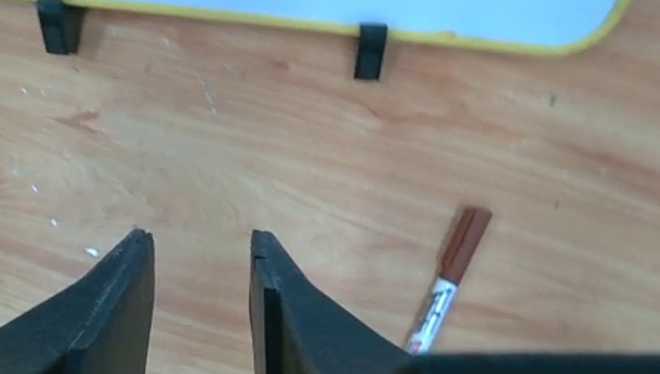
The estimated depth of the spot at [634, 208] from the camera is 0.349 meters.
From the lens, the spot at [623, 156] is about 0.350 meters away.
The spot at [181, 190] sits 0.328 meters from the camera.
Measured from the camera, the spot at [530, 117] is 0.347 meters away.
